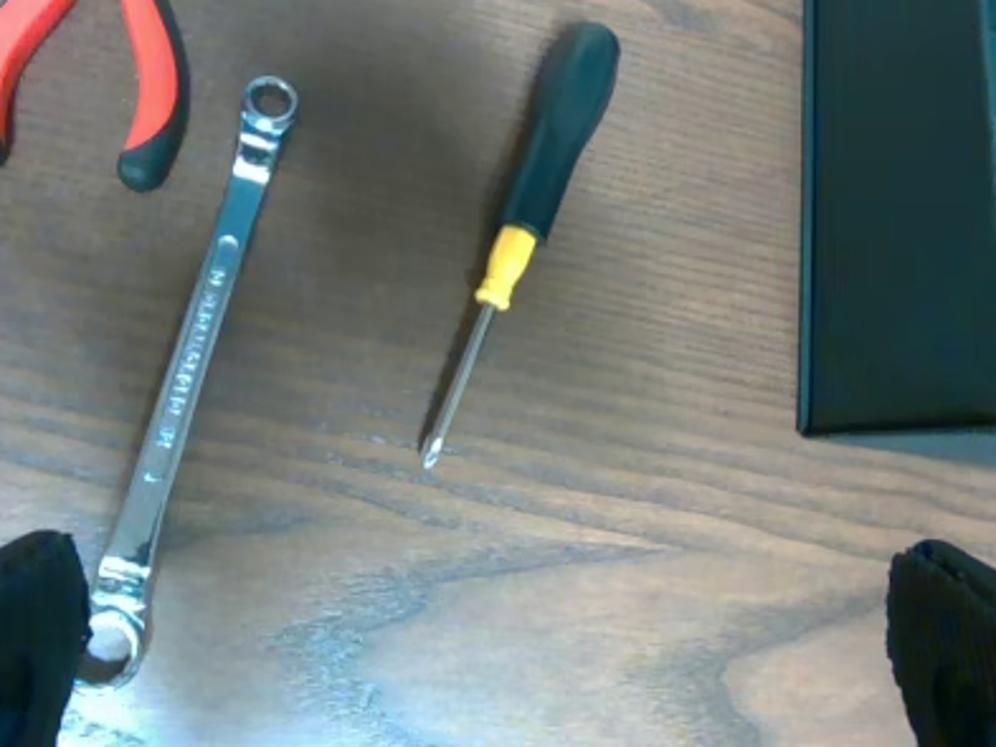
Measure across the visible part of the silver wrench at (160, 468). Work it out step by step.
Actual size: about 16.7 cm
Opposite edges: (100, 685), (270, 78)
Size in the image = sqrt((270 - 100)^2 + (685 - 78)^2) = 630 px
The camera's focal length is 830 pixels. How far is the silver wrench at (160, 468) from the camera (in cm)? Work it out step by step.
Depth = focal length * actual size / size in the image = 830 * 16.7 / 630 = 22.0 cm
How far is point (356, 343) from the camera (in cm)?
23.8
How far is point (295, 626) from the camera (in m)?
0.217
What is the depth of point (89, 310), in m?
0.220
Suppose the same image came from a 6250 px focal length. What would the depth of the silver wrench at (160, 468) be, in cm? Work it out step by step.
Depth = focal length * actual size / size in the image = 6250 * 16.7 / 630 = 165.7 cm
